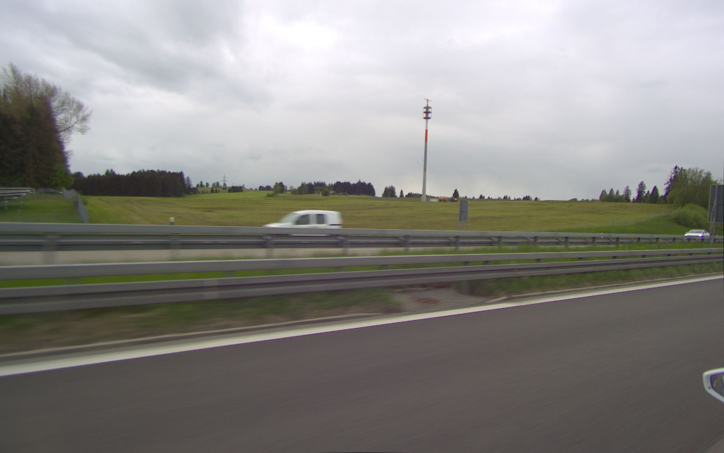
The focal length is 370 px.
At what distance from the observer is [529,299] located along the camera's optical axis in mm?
8424

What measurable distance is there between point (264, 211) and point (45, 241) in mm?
70051

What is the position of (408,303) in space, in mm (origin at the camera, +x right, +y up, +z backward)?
(873, -1436, -7477)

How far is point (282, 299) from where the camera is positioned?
6.20m

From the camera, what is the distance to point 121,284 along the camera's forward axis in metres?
4.93

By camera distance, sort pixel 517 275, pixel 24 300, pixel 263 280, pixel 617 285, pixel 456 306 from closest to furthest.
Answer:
pixel 24 300 → pixel 263 280 → pixel 456 306 → pixel 517 275 → pixel 617 285

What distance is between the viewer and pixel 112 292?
496 cm

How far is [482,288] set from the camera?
28.3 feet

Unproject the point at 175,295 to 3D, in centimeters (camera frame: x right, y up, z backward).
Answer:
(-269, -90, -528)

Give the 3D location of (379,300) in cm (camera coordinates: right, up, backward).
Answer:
(28, -126, -688)

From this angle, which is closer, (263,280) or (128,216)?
(263,280)

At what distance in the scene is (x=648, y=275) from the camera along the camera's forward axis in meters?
12.2

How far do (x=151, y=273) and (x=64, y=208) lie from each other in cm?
5537

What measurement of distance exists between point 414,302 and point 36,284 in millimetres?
6517

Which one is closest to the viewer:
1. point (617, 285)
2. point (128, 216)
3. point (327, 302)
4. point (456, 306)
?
point (327, 302)

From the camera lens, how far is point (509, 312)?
7.06m

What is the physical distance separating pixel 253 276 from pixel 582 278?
28.8 ft

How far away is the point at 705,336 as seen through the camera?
5511 millimetres

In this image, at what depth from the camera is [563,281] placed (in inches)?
381

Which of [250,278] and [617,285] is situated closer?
[250,278]

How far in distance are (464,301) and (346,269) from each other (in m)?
2.73

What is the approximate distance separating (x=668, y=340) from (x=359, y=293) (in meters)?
4.71

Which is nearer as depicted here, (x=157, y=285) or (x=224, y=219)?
(x=157, y=285)
